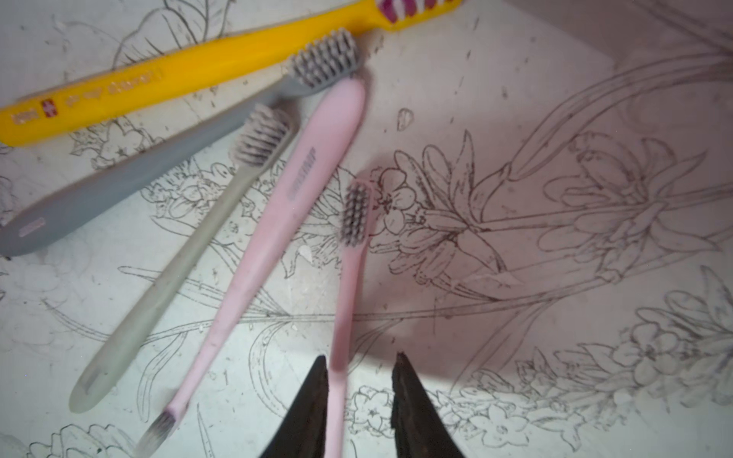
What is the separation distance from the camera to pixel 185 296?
11.5cm

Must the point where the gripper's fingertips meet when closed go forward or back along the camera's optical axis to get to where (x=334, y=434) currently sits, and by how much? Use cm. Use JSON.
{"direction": "forward", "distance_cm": 2.1}

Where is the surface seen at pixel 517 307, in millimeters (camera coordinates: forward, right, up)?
(92, 56, -28)

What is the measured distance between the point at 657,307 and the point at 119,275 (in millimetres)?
212

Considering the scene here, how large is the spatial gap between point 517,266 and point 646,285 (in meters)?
0.040

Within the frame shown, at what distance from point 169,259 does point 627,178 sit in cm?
17.0

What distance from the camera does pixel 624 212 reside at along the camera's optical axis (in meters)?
0.080

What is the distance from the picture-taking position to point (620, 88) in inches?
2.91

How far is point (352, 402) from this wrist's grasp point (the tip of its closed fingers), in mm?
29

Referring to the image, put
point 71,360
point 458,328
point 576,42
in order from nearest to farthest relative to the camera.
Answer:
1. point 576,42
2. point 458,328
3. point 71,360

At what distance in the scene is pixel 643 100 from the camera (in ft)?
0.241

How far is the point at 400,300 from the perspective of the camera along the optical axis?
0.324 ft

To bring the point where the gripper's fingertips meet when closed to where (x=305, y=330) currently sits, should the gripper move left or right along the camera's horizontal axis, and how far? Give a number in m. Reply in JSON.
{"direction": "left", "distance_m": 0.024}

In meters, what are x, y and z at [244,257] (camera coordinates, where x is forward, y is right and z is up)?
(0.105, -0.047, -0.013)

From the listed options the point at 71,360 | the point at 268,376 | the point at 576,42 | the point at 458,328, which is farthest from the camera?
the point at 71,360

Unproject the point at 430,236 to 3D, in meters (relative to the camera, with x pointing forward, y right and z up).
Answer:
(0.092, 0.025, -0.004)

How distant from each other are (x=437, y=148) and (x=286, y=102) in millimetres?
54

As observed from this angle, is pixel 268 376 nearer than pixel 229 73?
No

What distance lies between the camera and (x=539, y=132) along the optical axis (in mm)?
79

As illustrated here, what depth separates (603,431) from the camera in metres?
0.097

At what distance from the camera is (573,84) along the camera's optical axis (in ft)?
0.248

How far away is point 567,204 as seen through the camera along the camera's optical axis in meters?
0.082

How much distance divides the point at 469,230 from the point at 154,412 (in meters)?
0.178

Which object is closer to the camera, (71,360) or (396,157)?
(396,157)

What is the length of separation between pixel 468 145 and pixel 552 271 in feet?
0.162

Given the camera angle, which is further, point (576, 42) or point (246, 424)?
point (246, 424)

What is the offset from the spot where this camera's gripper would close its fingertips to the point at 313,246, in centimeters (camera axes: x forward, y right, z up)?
(0.5, -1.9, 4.3)
